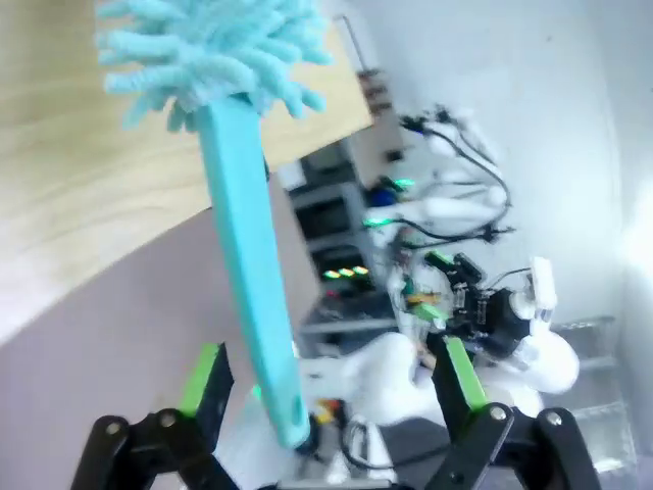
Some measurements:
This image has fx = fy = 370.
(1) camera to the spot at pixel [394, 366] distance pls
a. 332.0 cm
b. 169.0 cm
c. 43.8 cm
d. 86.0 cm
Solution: d.
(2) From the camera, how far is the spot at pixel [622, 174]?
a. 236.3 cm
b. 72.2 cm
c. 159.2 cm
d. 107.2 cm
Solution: a.
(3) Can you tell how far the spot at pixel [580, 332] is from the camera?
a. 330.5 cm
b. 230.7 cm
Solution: a.
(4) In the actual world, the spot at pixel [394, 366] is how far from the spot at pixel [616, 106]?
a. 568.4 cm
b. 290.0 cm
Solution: b.
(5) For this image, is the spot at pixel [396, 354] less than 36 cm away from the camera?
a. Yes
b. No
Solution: b.
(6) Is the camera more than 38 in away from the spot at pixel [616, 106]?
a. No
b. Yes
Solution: b.
